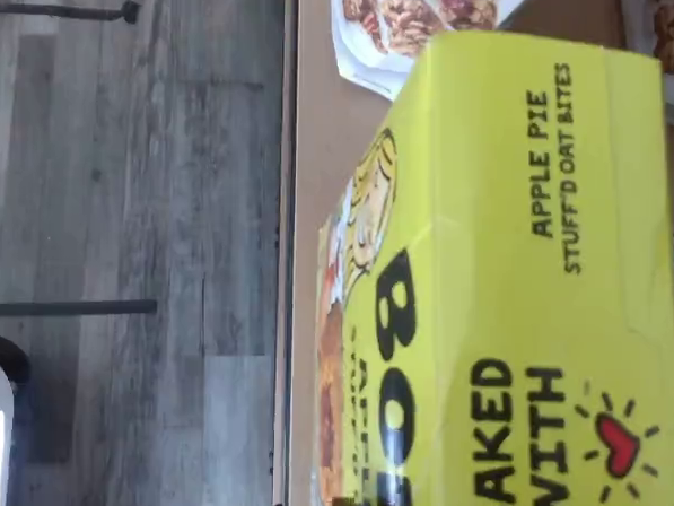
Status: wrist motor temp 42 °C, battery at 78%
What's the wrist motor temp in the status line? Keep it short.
42 °C

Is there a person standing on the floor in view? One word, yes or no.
No

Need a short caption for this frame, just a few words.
Yellow oat bites box up close

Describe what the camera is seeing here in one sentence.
A bright yellow box of apple pie stuff'd oat bites is close to the camera over a brown surface, with grey wood-look flooring off to the left.

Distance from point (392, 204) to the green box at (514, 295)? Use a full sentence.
The distance separating the green box at (514, 295) and point (392, 204) is roughly 3.7 cm.

